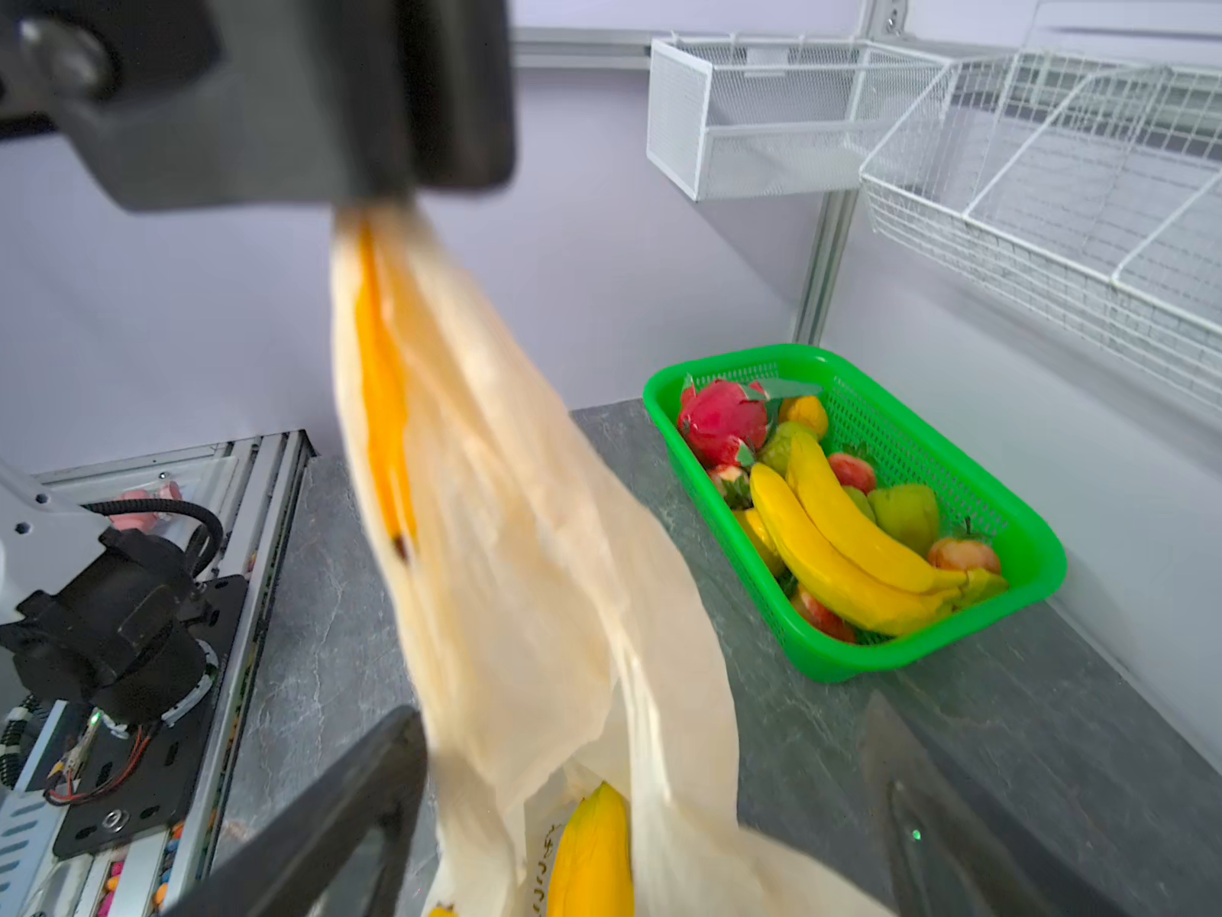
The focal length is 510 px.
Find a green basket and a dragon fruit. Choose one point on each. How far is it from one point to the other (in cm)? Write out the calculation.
Green basket: pixel (913, 453), depth ≈ 54.1 cm
Dragon fruit: pixel (724, 412), depth ≈ 55.1 cm
Difference across the image ≈ 20.1 cm
Depth difference = 55.1 - 54.1 = 1.0 cm
Total distance = √(difference across the image² + depth difference²) = √(20.1² + 1.0²) = 20.1 cm
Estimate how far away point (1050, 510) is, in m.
0.51
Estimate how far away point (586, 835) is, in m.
0.29
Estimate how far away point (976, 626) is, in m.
0.37
